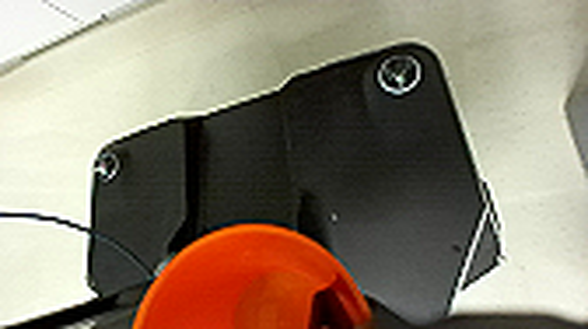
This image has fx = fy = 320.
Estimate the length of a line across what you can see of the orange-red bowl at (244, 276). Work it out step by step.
Actual size ≈ 7.1 cm
Endpoints: (162, 276), (348, 276)
Apparent size = 348 - 162 = 186 px
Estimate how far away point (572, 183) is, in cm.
58.2
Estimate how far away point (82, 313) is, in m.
0.250
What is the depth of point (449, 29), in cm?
68.5
